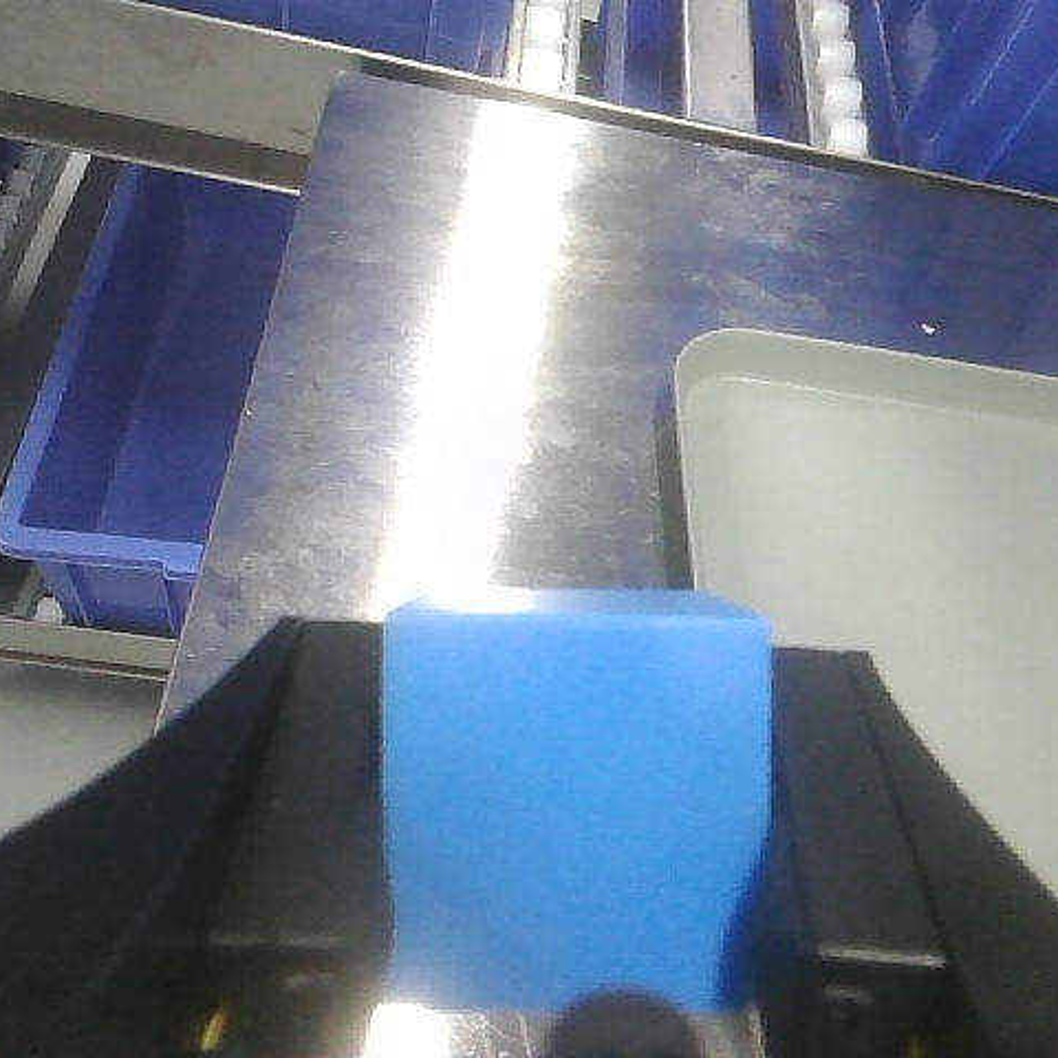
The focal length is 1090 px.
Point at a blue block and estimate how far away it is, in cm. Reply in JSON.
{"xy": [578, 737], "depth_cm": 9.5}
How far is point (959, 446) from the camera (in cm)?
39.8
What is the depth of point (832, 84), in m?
0.613
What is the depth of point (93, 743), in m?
1.061
